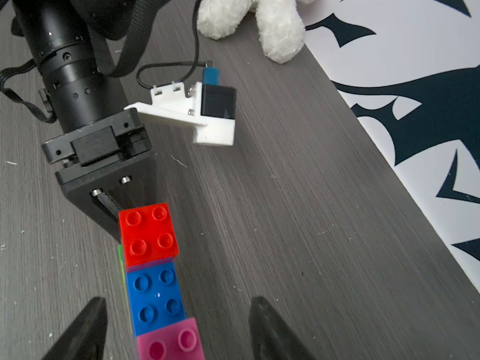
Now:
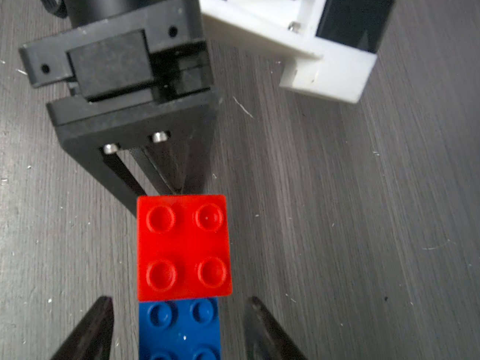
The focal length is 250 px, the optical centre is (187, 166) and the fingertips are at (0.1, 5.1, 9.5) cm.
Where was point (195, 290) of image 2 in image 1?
[158, 254]
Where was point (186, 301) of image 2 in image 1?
[155, 268]
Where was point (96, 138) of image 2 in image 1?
[88, 187]
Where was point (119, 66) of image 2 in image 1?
[100, 145]
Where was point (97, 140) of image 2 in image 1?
[88, 188]
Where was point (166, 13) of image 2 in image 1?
[121, 117]
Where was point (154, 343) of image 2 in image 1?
[140, 301]
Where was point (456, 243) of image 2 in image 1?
[337, 225]
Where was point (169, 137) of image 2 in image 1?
[131, 179]
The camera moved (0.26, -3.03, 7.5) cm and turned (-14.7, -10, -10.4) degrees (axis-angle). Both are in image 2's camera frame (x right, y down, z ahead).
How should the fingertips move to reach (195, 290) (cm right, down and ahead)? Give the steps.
Match in image 1: (158, 254)
Lens distortion: small
With the camera's turn undone = (158, 254) rotated by (14.7, 10, 10.4) degrees = (193, 184)
Shift in y = 184 - 290 = -106 px
Pixels from centre = 184 - 166 = 18 px
Depth = (focal length · move down - pixels from centre · move ahead) / shift = (250 · (-3.03) - 18 · 7.5) / (-106) = (-757.5 - 135) / (-106) = -892.5 / (-106) = 8.4 cm
Right of the camera ≈ 0.3 cm
Down from the camera ≈ 3.9 cm
Offset = (right, down, depth) - fingertips = (0.3, 3.9, 8.4) - (0.1, 5.1, 9.5) = (0.2, -1.2, -1.1) cm
If I closed now, would that point be between the fingertips? maybe
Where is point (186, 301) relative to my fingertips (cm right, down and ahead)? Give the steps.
Match in image 1: (155, 268)
Lens distortion: small
With the camera's turn undone = (155, 268) rotated by (14.7, 10, 10.4) degrees = (188, 195)
Shift in y = 195 - 301 = -106 px
Pixels from centre = 195 - 166 = 29 px
Depth = (focal length · move down - pixels from centre · move ahead) / shift = (250 · (-3.03) - 29 · 7.5) / (-106) = (-757.5 - 217.5) / (-106) = -975 / (-106) = 9.2 cm
Right of the camera ≈ 0.0 cm
Down from the camera ≈ 4.7 cm
Offset = (right, down, depth) - fingertips = (0.0, 4.7, 9.2) - (0.1, 5.1, 9.5) = (-0.1, -0.4, -0.3) cm
If I closed now, would that point be between the fingertips? yes
